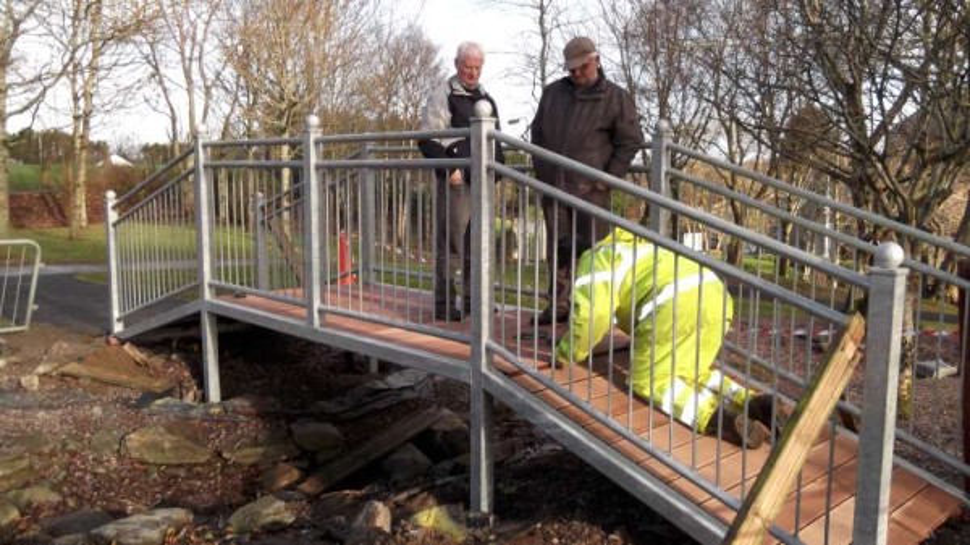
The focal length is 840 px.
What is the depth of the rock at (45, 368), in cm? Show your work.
Endpoints: (31, 371), (59, 366)
True size ≈ 24.0 cm
Size in pixels = √((59 - 31)² + (371 - 366)²) = 28 px
Depth = focal length · true size / size in pixels = 840 · 24.0 / 28 = 720.0 cm
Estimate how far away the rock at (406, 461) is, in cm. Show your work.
Endpoints: (389, 480), (424, 453)
True size ≈ 29.5 cm
Size in pixels = √((424 - 389)² + (480 - 453)²) = 44 px
Depth = focal length · true size / size in pixels = 840 · 29.5 / 44 = 563.2 cm
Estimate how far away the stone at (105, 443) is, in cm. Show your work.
Endpoints: (89, 442), (120, 442)
True size ≈ 22.2 cm
Size in pixels = 120 - 89 = 31 px
Depth = focal length · true size / size in pixels = 840 · 22.2 / 31 = 601.5 cm
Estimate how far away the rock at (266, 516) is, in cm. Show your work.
Endpoints: (228, 522), (292, 506)
True size ≈ 37.5 cm
Size in pixels = √((292 - 228)² + (522 - 506)²) = 66 px
Depth = focal length · true size / size in pixels = 840 · 37.5 / 66 = 477.3 cm
